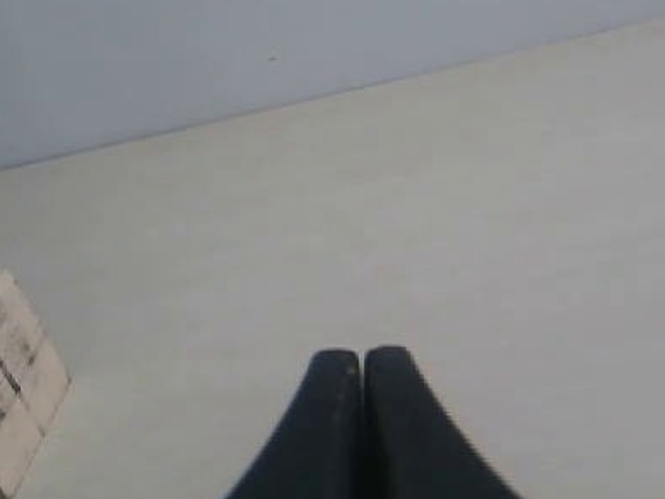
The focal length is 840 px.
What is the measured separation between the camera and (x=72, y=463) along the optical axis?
0.42 m

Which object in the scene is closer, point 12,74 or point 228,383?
point 228,383

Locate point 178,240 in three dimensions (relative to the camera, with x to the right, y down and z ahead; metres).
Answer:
(-0.103, -0.007, 0.568)

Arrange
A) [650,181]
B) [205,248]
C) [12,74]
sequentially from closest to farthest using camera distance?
1. [650,181]
2. [205,248]
3. [12,74]

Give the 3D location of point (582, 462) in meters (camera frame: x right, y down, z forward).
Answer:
(0.099, 0.084, 0.344)

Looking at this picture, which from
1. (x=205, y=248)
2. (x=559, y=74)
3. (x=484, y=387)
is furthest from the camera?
(x=559, y=74)

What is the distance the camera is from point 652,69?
595mm

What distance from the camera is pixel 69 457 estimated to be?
0.42 meters

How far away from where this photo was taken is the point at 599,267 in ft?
1.43

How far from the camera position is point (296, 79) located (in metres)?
0.69

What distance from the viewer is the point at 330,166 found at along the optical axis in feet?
1.96

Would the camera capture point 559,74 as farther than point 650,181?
Yes

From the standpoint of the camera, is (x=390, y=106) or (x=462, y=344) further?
(x=390, y=106)

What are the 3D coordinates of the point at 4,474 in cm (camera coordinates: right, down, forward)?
(-15.2, 10.4, 40.8)

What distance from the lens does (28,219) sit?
649mm

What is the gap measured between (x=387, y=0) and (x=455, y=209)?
0.732ft

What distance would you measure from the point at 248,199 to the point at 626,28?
1.097 feet

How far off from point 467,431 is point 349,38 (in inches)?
15.44

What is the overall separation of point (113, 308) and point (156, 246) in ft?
0.20

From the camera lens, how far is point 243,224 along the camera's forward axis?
562 mm

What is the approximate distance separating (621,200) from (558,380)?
14.3 centimetres

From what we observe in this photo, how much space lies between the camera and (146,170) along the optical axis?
67.0 centimetres

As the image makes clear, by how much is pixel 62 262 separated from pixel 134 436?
0.648 feet
